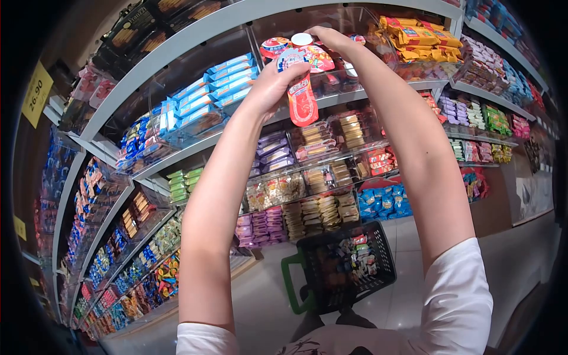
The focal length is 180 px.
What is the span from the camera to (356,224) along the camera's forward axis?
1056 millimetres

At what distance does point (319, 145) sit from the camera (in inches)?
24.11

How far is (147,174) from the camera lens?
1.875 ft

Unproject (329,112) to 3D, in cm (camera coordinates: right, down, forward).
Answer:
(15.6, -27.8, 69.1)

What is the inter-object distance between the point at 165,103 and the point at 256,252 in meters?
1.28

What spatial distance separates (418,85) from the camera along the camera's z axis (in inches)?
18.29

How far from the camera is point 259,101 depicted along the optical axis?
0.770 feet

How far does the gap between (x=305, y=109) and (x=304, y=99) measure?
19 millimetres

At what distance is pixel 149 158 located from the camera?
17.05 inches

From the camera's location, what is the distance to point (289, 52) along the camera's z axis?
0.22 metres

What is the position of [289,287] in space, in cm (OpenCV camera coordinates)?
(-0.3, 37.2, 55.8)

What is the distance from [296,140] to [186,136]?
393mm

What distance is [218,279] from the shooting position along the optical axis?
0.653 ft

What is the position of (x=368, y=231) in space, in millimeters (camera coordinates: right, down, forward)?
(531, 345, 1130)

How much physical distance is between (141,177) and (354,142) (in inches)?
33.50

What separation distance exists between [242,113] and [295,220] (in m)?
1.00

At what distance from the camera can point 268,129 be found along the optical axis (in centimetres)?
64.9
